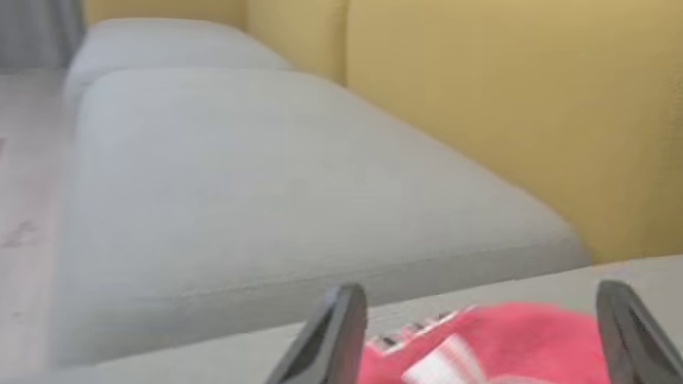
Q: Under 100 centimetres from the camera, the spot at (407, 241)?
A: yes
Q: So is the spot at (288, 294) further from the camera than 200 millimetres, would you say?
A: yes
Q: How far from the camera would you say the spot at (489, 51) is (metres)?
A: I'd estimate 0.953 metres.
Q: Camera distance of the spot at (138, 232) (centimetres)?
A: Roughly 60.8 centimetres.
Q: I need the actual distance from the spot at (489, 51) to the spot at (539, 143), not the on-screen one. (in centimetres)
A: It's about 21.0 centimetres.
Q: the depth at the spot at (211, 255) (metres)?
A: The spot at (211, 255) sits about 0.566 metres away.
